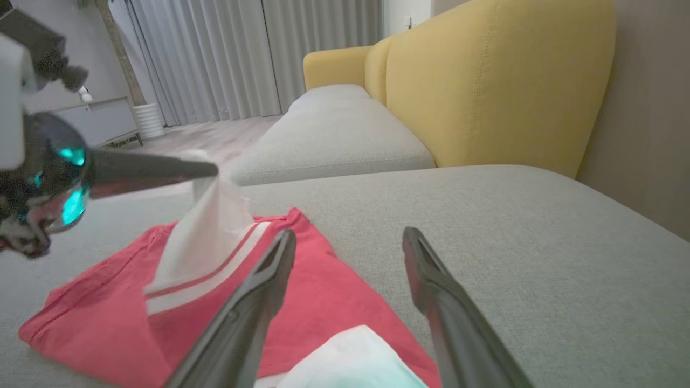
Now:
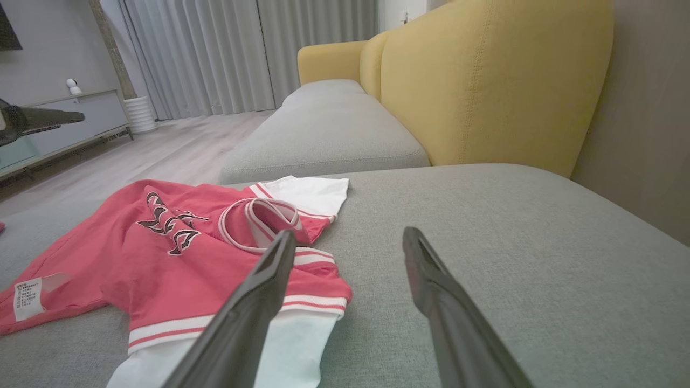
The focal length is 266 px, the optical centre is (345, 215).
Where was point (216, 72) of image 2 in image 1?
[224, 79]
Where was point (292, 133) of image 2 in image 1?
[300, 137]
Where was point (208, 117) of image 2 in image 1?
[216, 122]
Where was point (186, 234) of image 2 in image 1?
moved
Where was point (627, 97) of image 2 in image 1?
[630, 98]
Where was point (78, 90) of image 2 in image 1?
[90, 97]
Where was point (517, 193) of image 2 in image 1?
[522, 193]
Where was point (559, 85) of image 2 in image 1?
[563, 88]
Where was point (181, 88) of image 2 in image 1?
[189, 95]
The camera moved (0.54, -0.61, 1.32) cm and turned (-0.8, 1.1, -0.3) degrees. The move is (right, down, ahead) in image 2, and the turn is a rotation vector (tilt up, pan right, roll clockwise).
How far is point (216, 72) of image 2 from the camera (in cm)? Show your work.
In image 1: (224, 79)
Lens distortion: small
With the camera's turn undone = (224, 79) rotated by (0.8, -1.1, 0.3) degrees = (218, 72)
Parallax in x = 218 - 216 = 2 px, too small to triangulate
Depth by eye ≈ 345.9 cm
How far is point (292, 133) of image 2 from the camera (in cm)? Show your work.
In image 1: (300, 137)
Lens distortion: small
With the camera's turn undone = (300, 137) rotated by (0.8, -1.1, 0.3) degrees = (295, 132)
Parallax in x = 295 - 292 = 3 px, too small to triangulate
Depth by eye ≈ 78.3 cm
